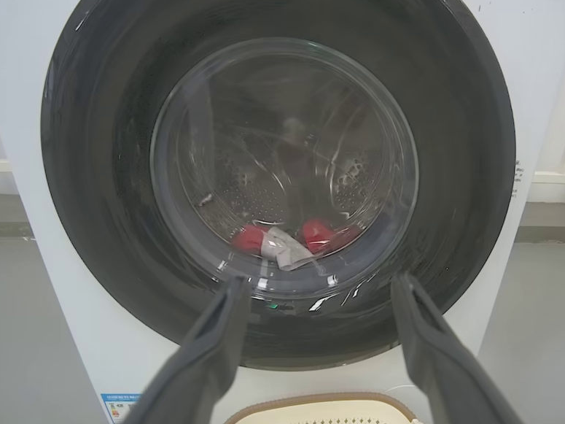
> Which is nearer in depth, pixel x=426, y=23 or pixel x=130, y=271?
pixel x=426, y=23
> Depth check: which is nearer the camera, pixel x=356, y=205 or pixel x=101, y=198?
pixel x=101, y=198
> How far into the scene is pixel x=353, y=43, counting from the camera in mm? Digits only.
320
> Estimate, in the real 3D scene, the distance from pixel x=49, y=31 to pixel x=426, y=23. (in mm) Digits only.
340
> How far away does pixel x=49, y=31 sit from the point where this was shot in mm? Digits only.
348
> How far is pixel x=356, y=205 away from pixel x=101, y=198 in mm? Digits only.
295
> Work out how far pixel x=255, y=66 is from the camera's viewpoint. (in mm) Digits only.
372
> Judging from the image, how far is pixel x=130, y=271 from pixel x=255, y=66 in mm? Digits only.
262
